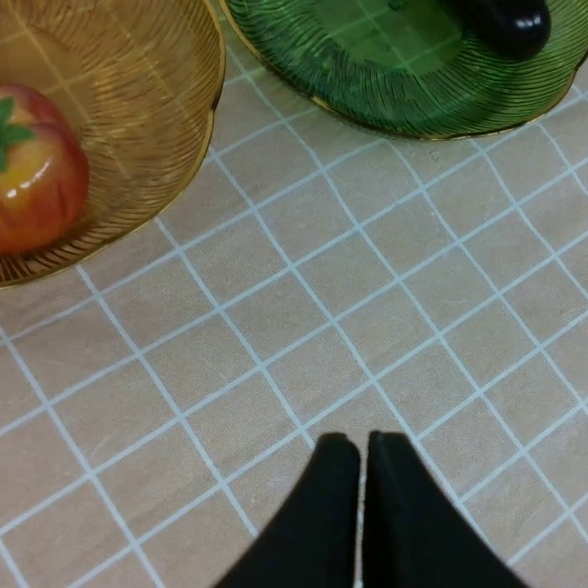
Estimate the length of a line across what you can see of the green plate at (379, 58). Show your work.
Real size ~ 18.7 cm
Edge pixels: (271, 69), (576, 69)
Apparent size = 576 - 271 = 305 px
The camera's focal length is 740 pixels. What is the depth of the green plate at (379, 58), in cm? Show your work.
Distance from the camera = focal length * real size / apparent size = 740 * 18.7 / 305 = 45.4 cm
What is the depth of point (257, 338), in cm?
39.0
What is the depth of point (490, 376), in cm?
41.6
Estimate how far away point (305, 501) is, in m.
0.092
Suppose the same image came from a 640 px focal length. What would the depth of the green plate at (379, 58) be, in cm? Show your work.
Distance from the camera = focal length * real size / apparent size = 640 * 18.7 / 305 = 39.2 cm
